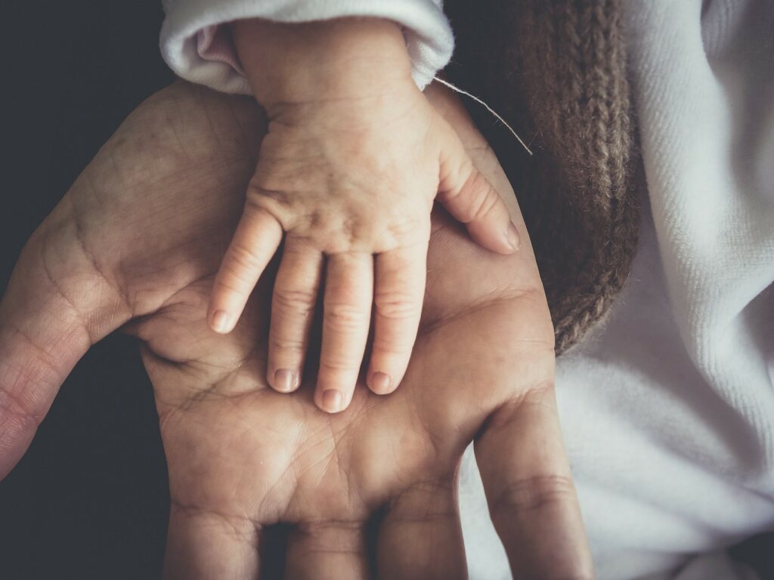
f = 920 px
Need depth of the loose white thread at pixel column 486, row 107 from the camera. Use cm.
20.0 cm
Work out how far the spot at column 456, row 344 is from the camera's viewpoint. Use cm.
17.6 cm
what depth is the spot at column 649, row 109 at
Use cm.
17.7 cm
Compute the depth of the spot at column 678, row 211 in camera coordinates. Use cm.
17.9 cm
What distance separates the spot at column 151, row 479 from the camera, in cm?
21.4 cm
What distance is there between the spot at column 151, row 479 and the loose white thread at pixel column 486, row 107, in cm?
11.5 cm
